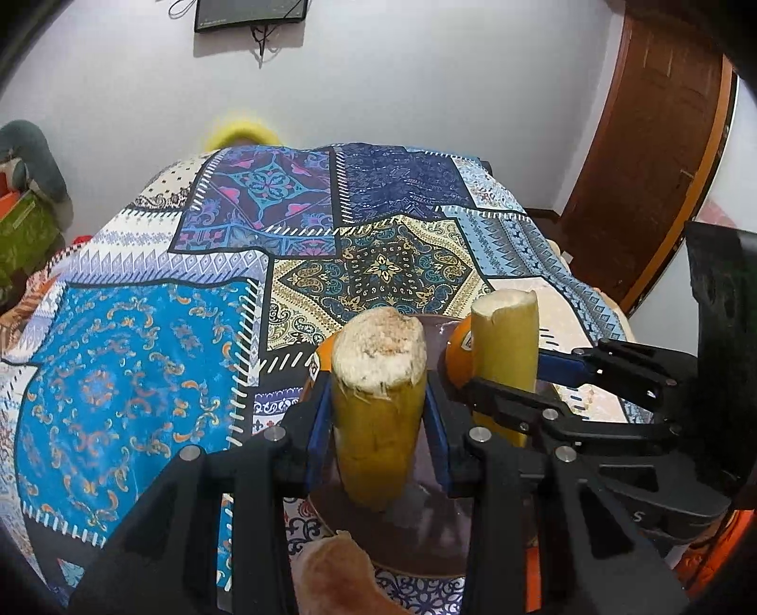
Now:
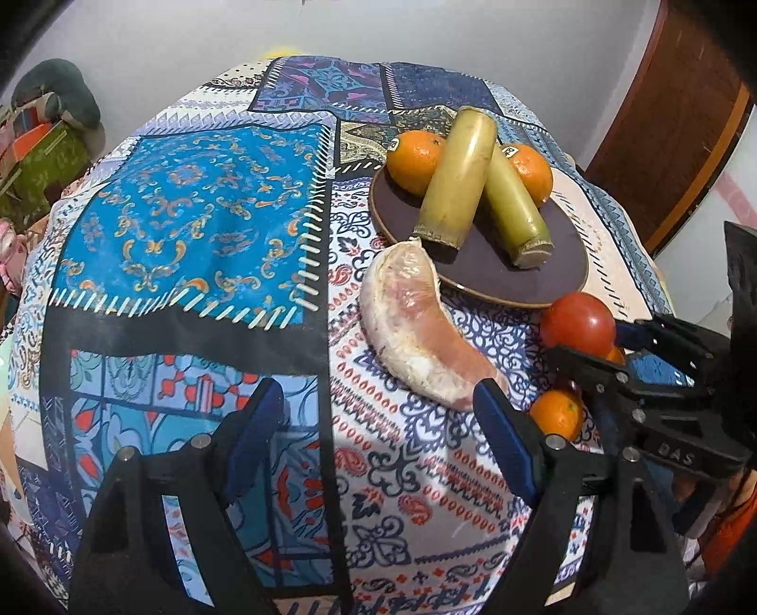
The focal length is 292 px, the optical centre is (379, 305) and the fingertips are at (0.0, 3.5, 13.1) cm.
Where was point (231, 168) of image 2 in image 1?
[140, 379]
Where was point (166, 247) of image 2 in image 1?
[100, 492]
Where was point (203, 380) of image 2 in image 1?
out of view
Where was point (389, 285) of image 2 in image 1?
[319, 585]
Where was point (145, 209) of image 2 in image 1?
[68, 440]
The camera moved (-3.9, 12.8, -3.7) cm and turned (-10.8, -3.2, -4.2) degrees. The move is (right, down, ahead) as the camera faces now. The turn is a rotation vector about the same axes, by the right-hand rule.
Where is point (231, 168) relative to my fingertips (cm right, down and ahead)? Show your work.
In image 1: (140, 379)
Lens distortion: too large to triangulate
Depth by eye ≈ 20.7 cm
Right of the camera ≈ -12.7 cm
Down from the camera ≈ -11.8 cm
From the fingertips = (right, down, depth) - fingertips = (-12.7, -11.8, 20.7) - (0.0, 3.5, 13.1) = (-12.7, -15.3, 7.6) cm
If I closed now, would that point be between the fingertips? no
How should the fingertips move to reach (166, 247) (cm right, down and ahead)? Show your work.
In image 1: (100, 492)
Lens distortion: too large to triangulate
Depth by eye ≈ 15.5 cm
Right of the camera ≈ -14.4 cm
Down from the camera ≈ -3.9 cm
From the fingertips = (right, down, depth) - fingertips = (-14.4, -3.9, 15.5) - (0.0, 3.5, 13.1) = (-14.4, -7.4, 2.4) cm
If I closed now, would that point be between the fingertips? no
